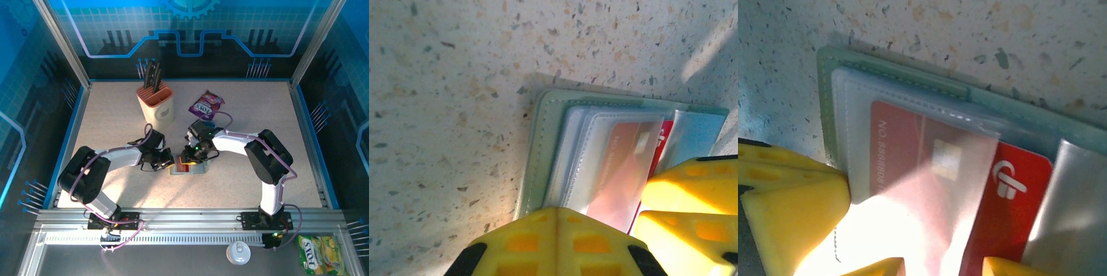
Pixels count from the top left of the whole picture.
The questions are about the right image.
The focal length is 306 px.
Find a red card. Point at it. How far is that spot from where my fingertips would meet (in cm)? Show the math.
Where the fingertips would meet: at (944, 272), depth: about 9.3 cm
Red card: at (1009, 211), depth: about 8.0 cm
Ahead = object depth - fingertip depth = 8.0 - 9.3 = -1.3 cm
Right of the fingertips: about 1.7 cm
Down from the fingertips: about -2.1 cm
Distance = sqrt(ahead^2 + right^2 + down^2) = sqrt((-1.3)^2 + 1.7^2 + (-2.1)^2) = 3.0 cm
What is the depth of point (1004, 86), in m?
0.077
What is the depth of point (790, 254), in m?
0.095
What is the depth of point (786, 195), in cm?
9.1
